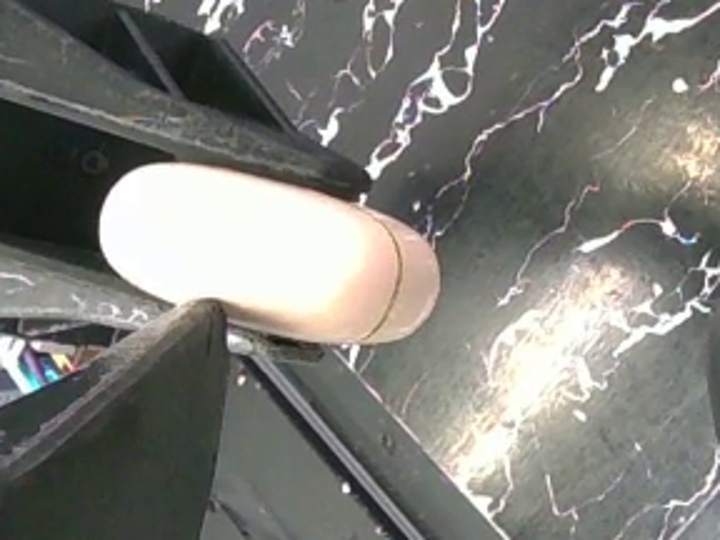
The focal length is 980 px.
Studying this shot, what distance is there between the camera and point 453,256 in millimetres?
443

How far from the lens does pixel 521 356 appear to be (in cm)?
42.3

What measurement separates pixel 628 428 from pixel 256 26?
0.918ft

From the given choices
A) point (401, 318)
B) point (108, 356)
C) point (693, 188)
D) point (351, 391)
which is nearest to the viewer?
point (108, 356)

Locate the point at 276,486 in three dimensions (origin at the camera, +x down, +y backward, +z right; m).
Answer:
(0.104, -0.496, -0.039)

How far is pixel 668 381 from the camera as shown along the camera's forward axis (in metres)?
0.385

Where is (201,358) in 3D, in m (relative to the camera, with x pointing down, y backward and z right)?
(0.012, -0.140, -0.021)

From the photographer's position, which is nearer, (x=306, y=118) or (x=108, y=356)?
(x=108, y=356)

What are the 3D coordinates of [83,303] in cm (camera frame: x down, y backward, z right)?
(0.5, -17.7, -4.7)

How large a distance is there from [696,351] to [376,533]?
0.572ft

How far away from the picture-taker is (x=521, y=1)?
425mm

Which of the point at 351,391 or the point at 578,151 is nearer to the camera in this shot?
the point at 578,151

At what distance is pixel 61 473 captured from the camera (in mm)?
95

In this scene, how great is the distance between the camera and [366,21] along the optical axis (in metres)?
0.474

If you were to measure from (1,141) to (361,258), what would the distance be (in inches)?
4.02

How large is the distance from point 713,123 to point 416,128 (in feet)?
0.461

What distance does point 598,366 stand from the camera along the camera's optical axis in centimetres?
40.2

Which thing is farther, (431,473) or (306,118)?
(306,118)

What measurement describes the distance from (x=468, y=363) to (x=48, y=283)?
0.282 meters

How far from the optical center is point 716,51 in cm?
37.4

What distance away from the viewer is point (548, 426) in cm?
41.5

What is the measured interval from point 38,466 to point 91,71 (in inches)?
4.01

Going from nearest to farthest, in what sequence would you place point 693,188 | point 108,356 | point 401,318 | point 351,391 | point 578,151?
point 108,356 < point 401,318 < point 693,188 < point 578,151 < point 351,391
